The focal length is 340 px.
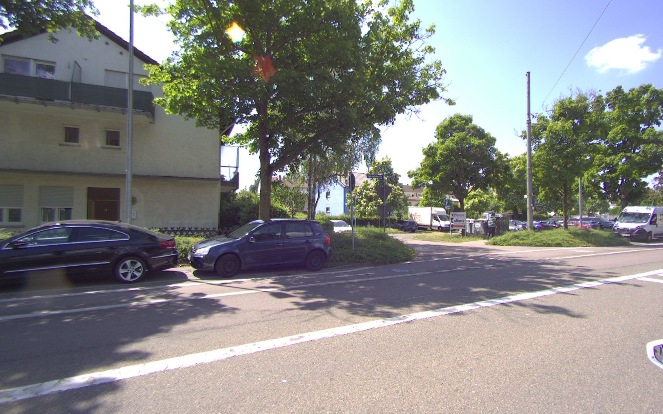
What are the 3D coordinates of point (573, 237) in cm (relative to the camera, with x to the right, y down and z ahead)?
(1438, 162, 2039)

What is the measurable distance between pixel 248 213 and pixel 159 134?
612 cm

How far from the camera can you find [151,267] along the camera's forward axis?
8.27 meters

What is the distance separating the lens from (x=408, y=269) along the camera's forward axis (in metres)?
9.42

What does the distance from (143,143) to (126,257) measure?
10739 mm

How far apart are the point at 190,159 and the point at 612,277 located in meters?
17.4

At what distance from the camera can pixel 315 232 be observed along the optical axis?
10.3 metres

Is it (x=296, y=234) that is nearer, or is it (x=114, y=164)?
(x=296, y=234)

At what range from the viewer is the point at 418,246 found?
1779cm

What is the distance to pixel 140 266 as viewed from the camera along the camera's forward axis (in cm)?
810

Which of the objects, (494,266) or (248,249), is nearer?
(248,249)

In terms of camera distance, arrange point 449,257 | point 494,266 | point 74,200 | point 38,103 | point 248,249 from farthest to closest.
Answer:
point 74,200, point 38,103, point 449,257, point 494,266, point 248,249

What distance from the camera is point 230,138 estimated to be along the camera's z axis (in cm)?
1503

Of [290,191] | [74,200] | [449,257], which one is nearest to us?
[449,257]

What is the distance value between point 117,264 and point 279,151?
7.25 metres

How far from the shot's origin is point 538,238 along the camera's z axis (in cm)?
2026

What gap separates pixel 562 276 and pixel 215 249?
8.44 metres

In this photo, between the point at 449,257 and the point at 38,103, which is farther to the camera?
the point at 38,103

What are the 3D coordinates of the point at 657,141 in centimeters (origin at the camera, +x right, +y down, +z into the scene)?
(2749, -553, 2888)

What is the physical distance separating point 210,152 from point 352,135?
874cm

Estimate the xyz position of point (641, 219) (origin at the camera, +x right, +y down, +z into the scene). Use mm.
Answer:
(21630, 709, 23897)

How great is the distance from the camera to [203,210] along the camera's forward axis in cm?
1774

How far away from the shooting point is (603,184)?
29.2 metres
